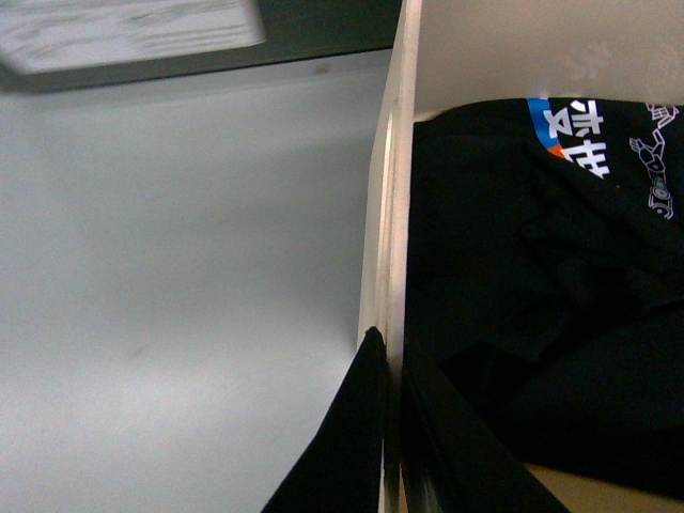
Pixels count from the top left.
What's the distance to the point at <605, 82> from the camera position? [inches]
9.6
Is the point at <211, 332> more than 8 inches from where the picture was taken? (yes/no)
yes
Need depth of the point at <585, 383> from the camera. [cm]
24.2
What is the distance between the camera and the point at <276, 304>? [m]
0.353
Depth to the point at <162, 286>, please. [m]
0.353
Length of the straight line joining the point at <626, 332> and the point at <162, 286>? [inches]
13.1
